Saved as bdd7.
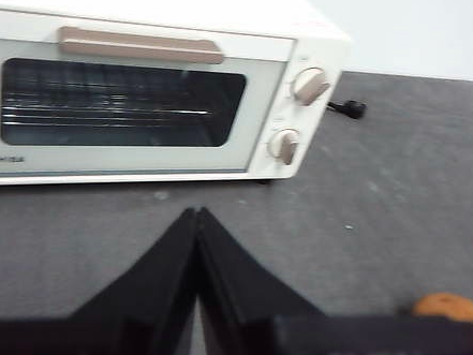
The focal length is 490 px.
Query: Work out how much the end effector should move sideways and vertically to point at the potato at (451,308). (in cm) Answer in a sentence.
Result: The gripper is lined up with the potato at (451,308) once it moves 21.8cm to the right and 22.3cm down.
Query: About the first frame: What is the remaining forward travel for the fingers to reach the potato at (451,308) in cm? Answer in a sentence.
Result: The forward distance from the fingertips along the gripper's pointing direction to the potato at (451,308) is 23.5cm.
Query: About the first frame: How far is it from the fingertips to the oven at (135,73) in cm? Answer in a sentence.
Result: Measured from the fingertips, the oven at (135,73) is 32.6cm away.
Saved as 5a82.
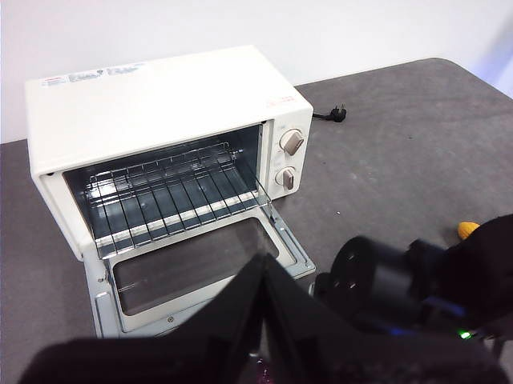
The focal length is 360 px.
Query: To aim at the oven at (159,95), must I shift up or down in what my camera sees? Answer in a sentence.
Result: To line up on the oven at (159,95), the camera view shows the gripper should go up.
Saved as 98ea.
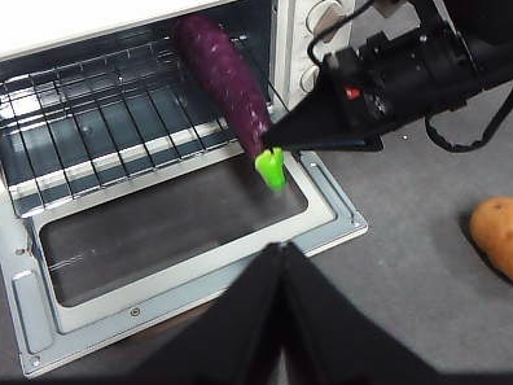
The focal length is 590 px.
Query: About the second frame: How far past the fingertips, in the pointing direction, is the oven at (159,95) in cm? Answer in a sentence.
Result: Measured along the approach axis, the fingertips are short of the oven at (159,95) by 42.2cm.
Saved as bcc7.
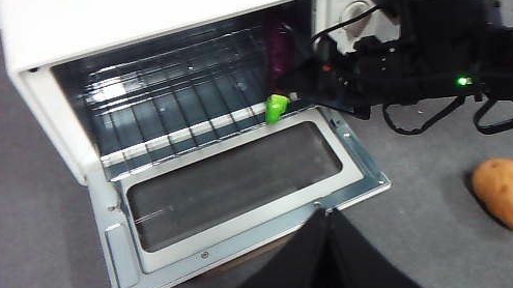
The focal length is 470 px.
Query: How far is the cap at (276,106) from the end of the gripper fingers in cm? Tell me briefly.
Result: Straight-line range from the fingertips to the cap at (276,106): 42.0cm.
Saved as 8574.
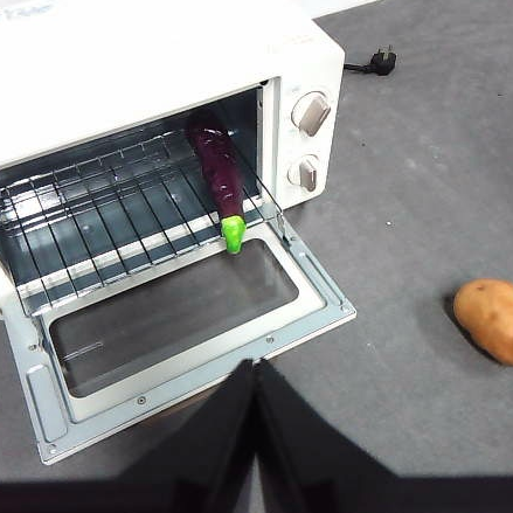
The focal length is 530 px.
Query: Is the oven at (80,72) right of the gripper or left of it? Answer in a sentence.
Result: With the gripper as reference, the oven at (80,72) sits to the left.
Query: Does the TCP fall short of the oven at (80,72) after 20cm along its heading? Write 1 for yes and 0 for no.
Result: 1
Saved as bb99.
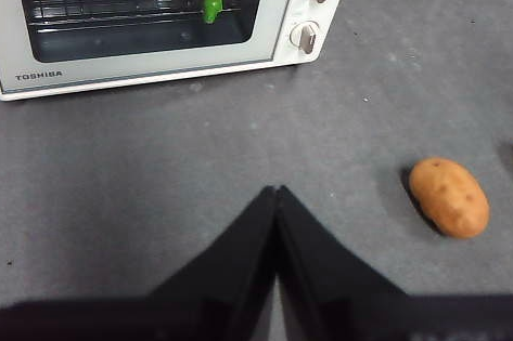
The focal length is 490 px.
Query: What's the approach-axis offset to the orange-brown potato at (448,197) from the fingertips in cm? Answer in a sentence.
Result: To be level with the orange-brown potato at (448,197), the gripper must still advance 32.8cm.
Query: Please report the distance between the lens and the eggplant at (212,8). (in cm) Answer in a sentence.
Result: The eggplant at (212,8) appears at a camera distance of 50.4cm.
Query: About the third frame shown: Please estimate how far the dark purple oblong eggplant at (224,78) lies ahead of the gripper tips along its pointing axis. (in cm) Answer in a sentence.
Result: Along the tool axis, the dark purple oblong eggplant at (224,78) sits beyond the tool tip by 39.1cm.
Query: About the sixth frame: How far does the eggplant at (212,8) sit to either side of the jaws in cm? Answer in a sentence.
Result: In the left-right direction, the eggplant at (212,8) is displaced from the claw by 6.6cm to the left.
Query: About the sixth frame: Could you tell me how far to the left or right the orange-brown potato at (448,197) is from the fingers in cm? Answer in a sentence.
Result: Taken left-right from the claw, the orange-brown potato at (448,197) is located 17.4cm to the right.
